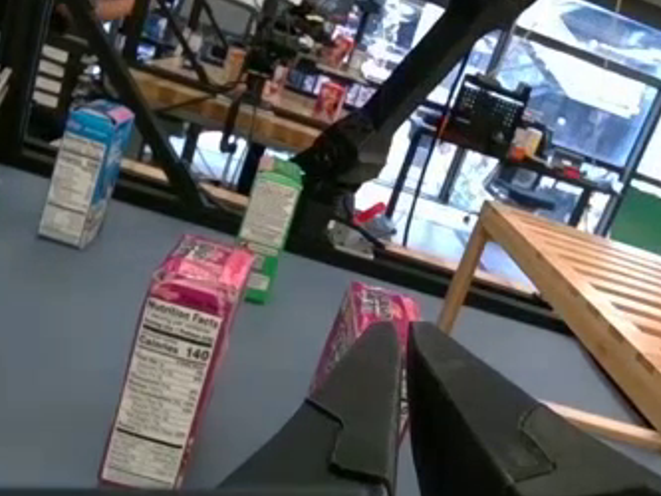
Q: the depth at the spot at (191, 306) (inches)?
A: 11.5 in.
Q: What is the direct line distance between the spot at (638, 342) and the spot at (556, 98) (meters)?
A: 4.404 m.
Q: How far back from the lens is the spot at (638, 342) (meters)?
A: 0.267 m.
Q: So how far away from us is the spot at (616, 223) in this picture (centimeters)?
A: 444.1 cm.
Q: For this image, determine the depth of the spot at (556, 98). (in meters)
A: 4.314 m.
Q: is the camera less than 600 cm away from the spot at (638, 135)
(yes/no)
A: Yes.
